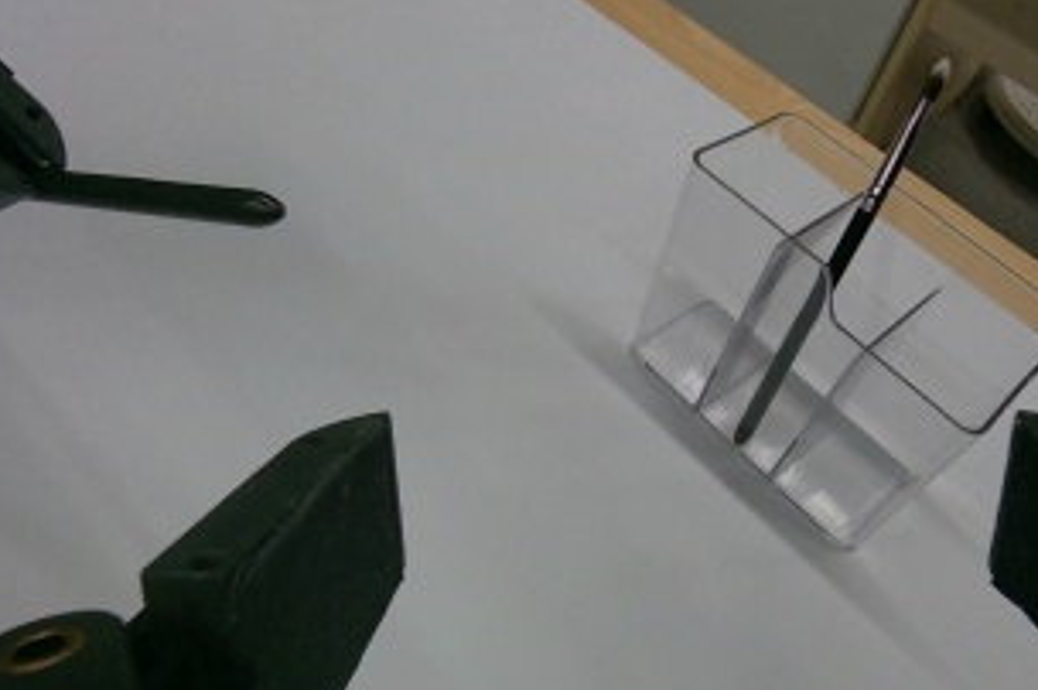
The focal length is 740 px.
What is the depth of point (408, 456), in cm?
27.2
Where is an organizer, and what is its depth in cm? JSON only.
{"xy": [937, 333], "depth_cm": 27.7}
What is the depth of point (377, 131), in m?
0.375
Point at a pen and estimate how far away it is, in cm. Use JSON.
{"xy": [889, 169], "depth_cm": 25.6}
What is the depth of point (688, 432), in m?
0.306
